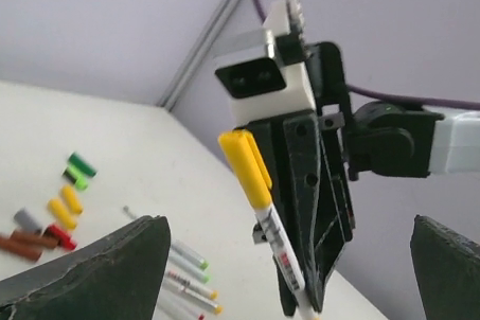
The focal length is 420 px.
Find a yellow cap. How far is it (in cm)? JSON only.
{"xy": [238, 144], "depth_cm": 18.1}
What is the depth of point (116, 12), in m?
0.723
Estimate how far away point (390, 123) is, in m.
0.347
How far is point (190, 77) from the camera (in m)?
0.971
